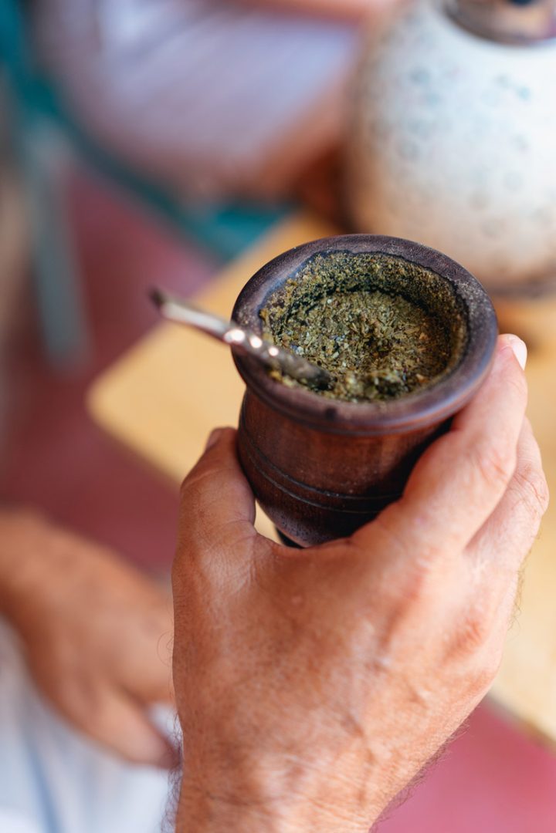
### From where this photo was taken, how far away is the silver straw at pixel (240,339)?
Depth: 38.6 cm.

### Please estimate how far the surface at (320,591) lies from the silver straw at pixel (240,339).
The distance is about 8.2 cm.

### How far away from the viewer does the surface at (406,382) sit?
I'd say 40.1 cm.

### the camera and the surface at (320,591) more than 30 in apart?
No.

